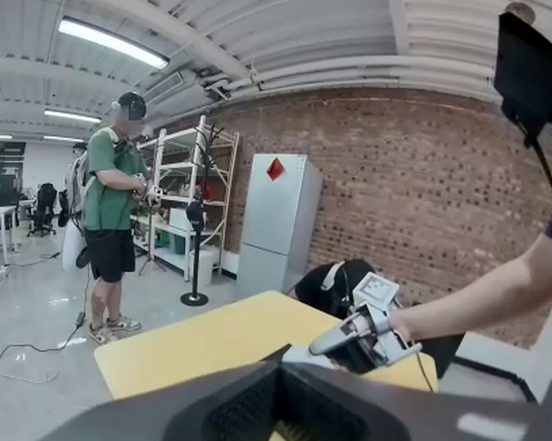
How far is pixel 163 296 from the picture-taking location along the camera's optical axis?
6.036ft

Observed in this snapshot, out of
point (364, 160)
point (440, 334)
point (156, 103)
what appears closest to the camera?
point (440, 334)

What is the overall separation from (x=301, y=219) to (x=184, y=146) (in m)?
2.39

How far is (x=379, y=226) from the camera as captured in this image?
6.059ft

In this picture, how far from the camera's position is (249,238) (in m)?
1.88

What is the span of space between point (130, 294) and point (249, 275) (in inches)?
50.31

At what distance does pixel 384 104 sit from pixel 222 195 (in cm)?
225.5

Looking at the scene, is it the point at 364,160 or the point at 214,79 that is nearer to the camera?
the point at 364,160

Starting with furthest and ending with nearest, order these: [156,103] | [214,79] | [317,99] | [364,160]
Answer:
[156,103]
[214,79]
[317,99]
[364,160]

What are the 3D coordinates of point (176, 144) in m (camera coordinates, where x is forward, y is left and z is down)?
(2.926, 1.483, -1.202)

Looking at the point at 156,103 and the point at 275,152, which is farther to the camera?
the point at 156,103

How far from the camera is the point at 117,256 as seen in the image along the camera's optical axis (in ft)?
3.49

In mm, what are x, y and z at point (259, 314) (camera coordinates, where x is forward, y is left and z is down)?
(547, 49, 272)

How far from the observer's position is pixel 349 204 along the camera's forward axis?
200.8cm

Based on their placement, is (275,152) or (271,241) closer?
(271,241)

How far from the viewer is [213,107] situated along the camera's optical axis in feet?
9.79

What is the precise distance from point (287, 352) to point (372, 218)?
1.85m

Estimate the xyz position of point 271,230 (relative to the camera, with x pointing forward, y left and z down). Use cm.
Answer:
(176.2, 4.0, 8.6)

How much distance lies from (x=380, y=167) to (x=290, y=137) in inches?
42.56

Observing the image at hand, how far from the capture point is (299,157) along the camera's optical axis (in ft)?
5.48

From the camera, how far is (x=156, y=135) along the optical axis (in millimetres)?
4065

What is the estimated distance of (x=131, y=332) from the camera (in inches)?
46.91

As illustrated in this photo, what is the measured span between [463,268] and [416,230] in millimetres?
560
